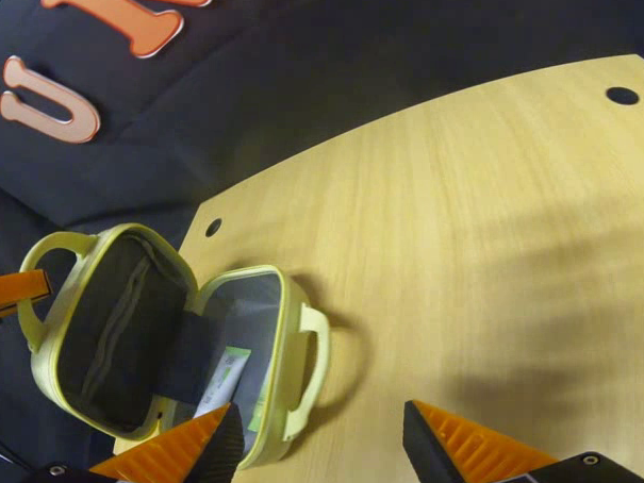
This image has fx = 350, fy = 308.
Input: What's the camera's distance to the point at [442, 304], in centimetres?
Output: approximately 34.4 centimetres
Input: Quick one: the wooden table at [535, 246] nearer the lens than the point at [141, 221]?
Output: yes
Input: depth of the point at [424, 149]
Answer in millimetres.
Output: approximately 501 millimetres
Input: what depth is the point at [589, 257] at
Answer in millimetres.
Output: approximately 266 millimetres
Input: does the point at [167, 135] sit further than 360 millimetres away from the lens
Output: yes
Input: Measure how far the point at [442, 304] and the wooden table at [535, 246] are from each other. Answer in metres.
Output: approximately 0.126 metres
